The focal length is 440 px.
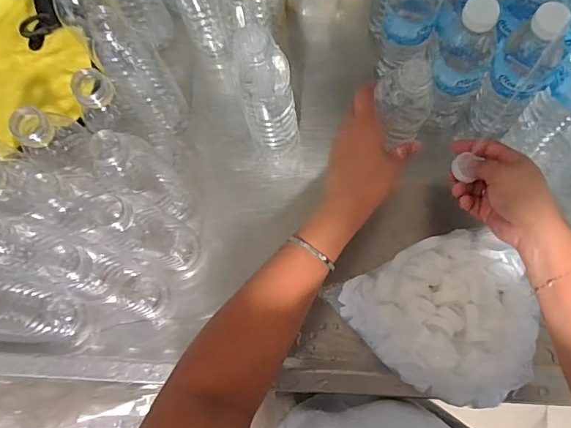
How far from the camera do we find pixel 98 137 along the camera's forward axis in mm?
412

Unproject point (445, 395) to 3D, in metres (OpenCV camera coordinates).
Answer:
(0.168, 0.191, 0.428)

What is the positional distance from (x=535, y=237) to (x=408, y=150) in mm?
153

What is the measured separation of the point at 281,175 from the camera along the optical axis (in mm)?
559

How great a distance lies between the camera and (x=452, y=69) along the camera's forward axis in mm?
460

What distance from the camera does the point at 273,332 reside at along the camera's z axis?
36.8 centimetres

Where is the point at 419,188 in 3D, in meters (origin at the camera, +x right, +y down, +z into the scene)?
(0.177, -0.030, 0.571)

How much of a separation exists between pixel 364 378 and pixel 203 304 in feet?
0.698

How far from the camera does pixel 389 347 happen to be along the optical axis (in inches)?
17.18

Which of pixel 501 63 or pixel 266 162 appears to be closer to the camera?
pixel 501 63

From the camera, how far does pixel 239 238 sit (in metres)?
0.554

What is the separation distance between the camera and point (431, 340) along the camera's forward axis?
42.6 centimetres

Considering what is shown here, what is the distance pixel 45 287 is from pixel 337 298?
31.5cm

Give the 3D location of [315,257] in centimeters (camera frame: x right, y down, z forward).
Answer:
(2.9, 4.2, 39.7)

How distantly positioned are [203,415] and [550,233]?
1.065 ft

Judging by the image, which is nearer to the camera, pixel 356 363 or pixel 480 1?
pixel 480 1

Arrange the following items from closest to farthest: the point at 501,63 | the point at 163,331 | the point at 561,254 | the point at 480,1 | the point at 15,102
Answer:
the point at 561,254 → the point at 480,1 → the point at 501,63 → the point at 163,331 → the point at 15,102

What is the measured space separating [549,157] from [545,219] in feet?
0.634

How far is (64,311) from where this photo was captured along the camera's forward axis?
1.748 ft

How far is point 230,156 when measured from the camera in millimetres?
614

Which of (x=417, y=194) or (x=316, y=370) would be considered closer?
(x=316, y=370)

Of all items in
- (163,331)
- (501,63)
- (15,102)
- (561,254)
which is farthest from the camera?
(15,102)

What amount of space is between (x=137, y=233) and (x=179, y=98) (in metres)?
0.174
